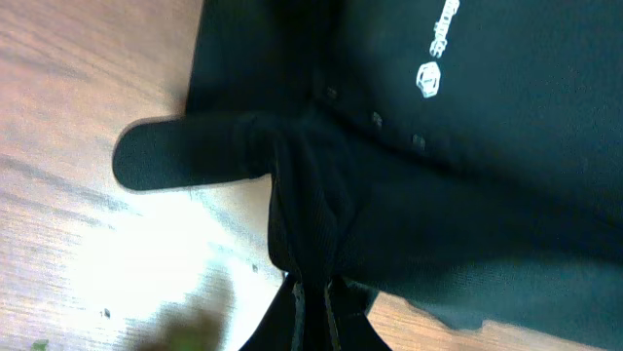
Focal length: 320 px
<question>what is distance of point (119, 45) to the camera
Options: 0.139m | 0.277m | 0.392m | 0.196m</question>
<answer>0.196m</answer>
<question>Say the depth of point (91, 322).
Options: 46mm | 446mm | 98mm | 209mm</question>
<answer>209mm</answer>
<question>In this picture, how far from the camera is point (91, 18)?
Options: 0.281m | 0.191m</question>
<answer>0.191m</answer>
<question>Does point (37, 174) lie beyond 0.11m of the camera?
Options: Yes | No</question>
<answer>Yes</answer>
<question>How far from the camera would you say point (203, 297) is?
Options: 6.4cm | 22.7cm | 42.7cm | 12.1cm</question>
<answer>22.7cm</answer>
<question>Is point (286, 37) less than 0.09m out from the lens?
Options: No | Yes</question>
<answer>No</answer>
